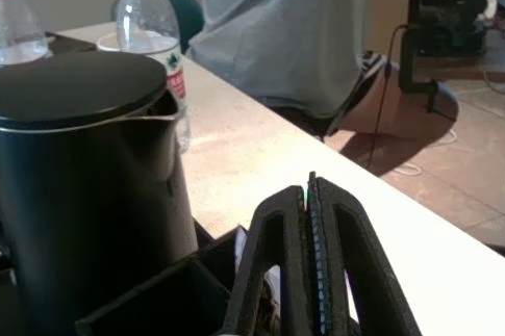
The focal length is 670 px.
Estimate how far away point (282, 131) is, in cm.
78.5
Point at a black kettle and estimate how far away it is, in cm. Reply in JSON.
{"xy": [62, 118], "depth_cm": 36.5}
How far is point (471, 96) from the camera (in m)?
2.715
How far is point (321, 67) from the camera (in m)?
1.259
